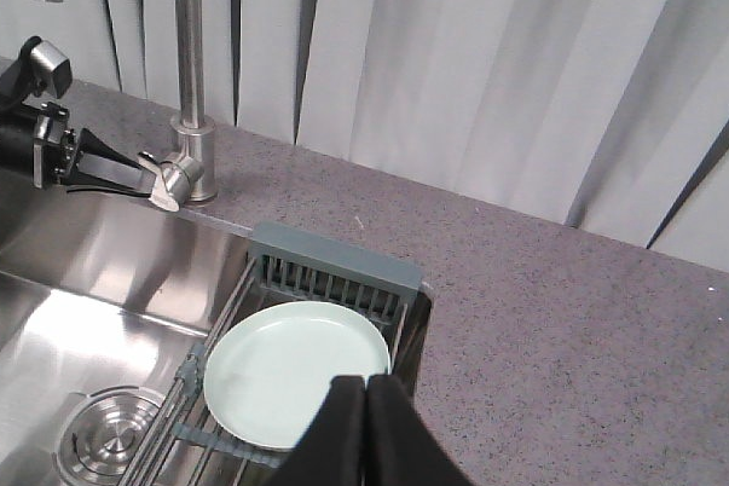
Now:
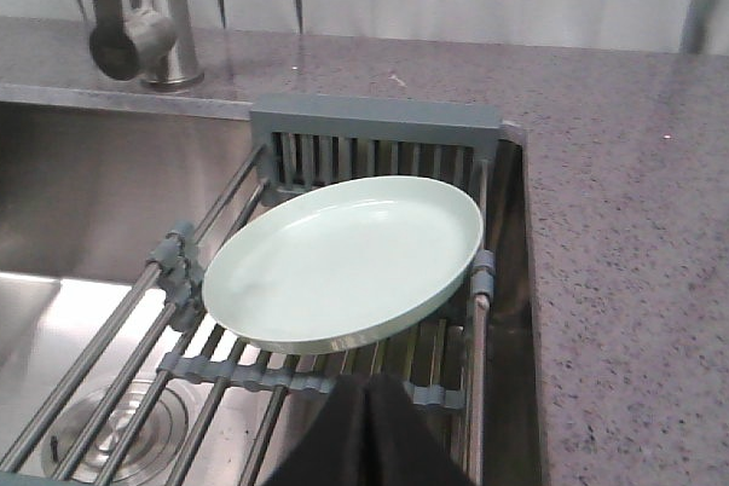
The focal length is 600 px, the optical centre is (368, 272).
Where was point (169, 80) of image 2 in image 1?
[193, 197]
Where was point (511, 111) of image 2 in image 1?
[430, 273]
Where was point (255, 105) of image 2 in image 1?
[254, 233]
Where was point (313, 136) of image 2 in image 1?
[291, 262]
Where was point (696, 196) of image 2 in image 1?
[521, 378]
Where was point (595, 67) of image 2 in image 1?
[501, 230]
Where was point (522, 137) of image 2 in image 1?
[433, 298]
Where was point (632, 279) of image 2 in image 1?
[461, 442]
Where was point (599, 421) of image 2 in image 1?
out of view
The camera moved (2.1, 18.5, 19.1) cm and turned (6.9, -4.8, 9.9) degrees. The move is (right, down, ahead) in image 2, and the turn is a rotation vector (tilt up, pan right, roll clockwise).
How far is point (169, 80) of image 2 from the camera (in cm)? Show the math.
Match in image 1: (193, 197)
Lens distortion: small
Without the rotation = (193, 197) rotated by (-6.9, 4.8, -9.9) degrees = (243, 296)
Disparity in y = 296 - 80 = 216 px
Pixels from centre = 296 - 272 = 24 px
Depth = (focal length * move down - pixels from centre * move ahead) / disparity = (600 * 18.5 - 24 * 19.1) / 216 = (11100 - 458.4) / 216 = 10641.6 / 216 = 49.3 cm
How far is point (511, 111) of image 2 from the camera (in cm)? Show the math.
Match in image 1: (430, 273)
Lens distortion: small
Without the rotation = (430, 273) rotated by (-6.9, 4.8, -9.9) degrees = (487, 330)
Disparity in y = 330 - 111 = 219 px
Pixels from centre = 330 - 272 = 58 px
Depth = (focal length * move down - pixels from centre * move ahead) / disparity = (600 * 18.5 - 58 * 19.1) / 219 = (11100 - 1107.8) / 219 = 9992.2 / 219 = 45.6 cm
